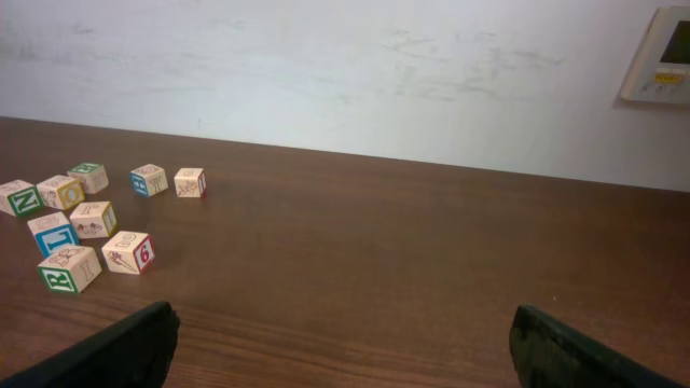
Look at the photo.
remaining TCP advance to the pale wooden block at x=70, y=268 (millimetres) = 172
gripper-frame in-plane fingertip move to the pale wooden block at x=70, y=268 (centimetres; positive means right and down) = -23.7, 11.4
